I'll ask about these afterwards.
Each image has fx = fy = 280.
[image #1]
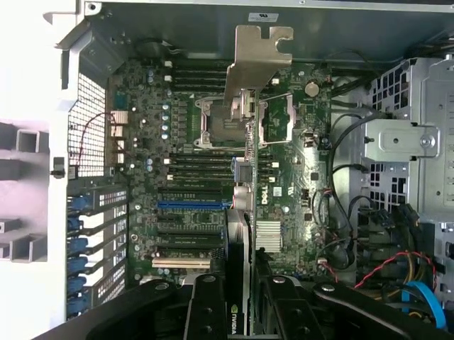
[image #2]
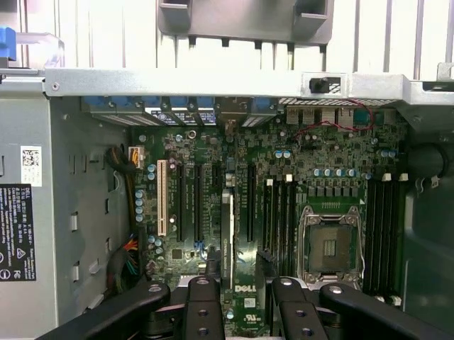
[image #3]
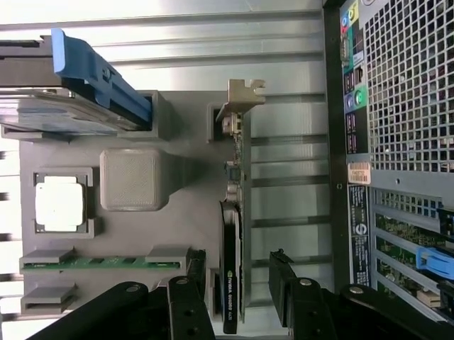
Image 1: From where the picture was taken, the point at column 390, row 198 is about 13.9 inches away.
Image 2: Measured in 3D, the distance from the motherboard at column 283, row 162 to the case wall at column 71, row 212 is 8.8 inches.
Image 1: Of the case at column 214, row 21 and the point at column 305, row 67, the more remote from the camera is the point at column 305, row 67.
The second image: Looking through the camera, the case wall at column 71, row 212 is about 8.0 inches away.
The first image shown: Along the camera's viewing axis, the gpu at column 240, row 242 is 5.3 inches out.
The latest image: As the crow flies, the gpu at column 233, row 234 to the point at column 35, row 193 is 7.7 inches.
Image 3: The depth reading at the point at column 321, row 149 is 10.6 inches.
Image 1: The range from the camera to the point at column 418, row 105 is 12.6 inches.
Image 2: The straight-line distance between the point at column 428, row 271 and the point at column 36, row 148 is 15.1 inches.
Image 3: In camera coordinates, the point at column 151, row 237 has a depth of 10.5 inches.
